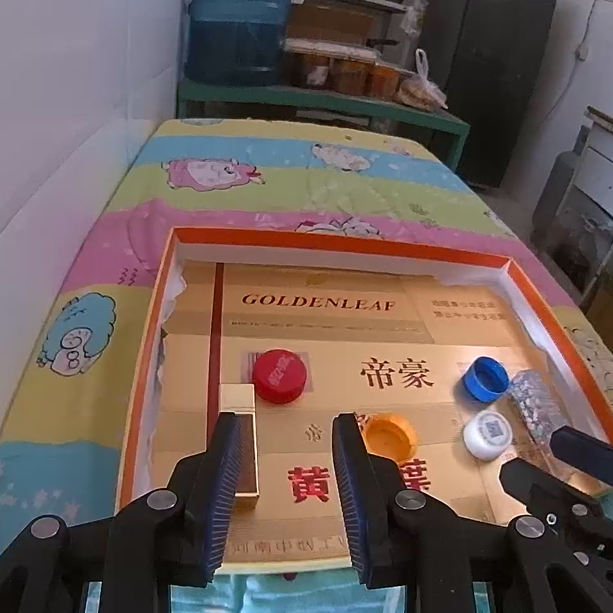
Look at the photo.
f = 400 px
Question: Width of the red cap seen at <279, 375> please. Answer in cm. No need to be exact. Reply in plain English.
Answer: The real width of the red cap seen at <279, 375> is roughly 3 centimeters.

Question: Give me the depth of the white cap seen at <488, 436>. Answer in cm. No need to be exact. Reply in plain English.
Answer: Along the camera's viewing axis, the white cap seen at <488, 436> is 20 centimeters out.

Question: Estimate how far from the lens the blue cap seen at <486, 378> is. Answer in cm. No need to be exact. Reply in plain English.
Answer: The scene depth at the blue cap seen at <486, 378> is 24 centimeters.

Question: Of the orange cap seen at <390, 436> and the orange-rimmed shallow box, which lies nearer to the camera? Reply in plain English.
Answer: Of the two, the orange cap seen at <390, 436> and the orange-rimmed shallow box, the one nearest the camera is the orange cap.

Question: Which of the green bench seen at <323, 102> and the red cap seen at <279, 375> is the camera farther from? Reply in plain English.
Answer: Of the green bench and the red cap seen at <279, 375>, the more distant from the viewpoint is the green bench.

